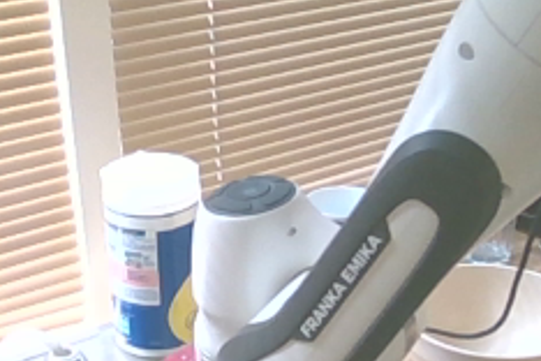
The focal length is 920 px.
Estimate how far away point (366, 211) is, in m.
0.52
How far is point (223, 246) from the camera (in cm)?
66.7
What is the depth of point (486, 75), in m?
0.48
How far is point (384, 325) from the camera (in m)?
0.53
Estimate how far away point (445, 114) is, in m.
0.49
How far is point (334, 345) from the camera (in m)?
0.55
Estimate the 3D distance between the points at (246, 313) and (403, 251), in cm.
19.8
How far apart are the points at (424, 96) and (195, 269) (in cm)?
25.1
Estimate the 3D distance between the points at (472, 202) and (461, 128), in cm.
4.0
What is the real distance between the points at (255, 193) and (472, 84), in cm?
23.0
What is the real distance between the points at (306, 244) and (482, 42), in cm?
21.8
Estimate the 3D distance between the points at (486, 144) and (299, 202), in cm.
20.7
